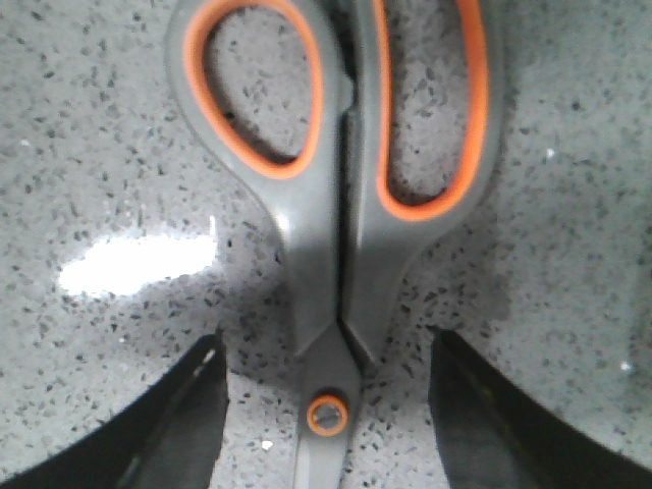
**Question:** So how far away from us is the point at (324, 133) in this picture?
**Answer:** 119 millimeters

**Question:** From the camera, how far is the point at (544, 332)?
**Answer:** 141 millimeters

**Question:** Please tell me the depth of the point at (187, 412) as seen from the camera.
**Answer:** 88 millimeters

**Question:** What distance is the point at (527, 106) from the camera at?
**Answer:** 131 millimeters

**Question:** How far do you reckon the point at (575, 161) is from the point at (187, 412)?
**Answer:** 113 millimeters

